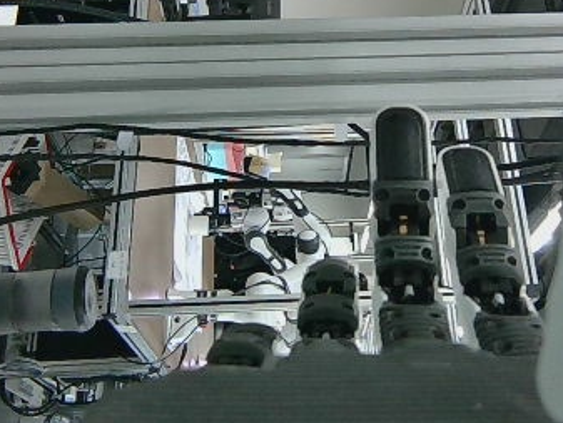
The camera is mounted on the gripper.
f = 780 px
Of pixel (495, 20) and pixel (547, 333), the camera is farther from pixel (495, 20).
The photo places pixel (116, 96) at a depth of eighteen inches.
The distance separating pixel (383, 286) and pixel (116, 96) is roughly twelve inches.
Pixel (547, 333) lies at a distance from pixel (405, 186) of about five inches.
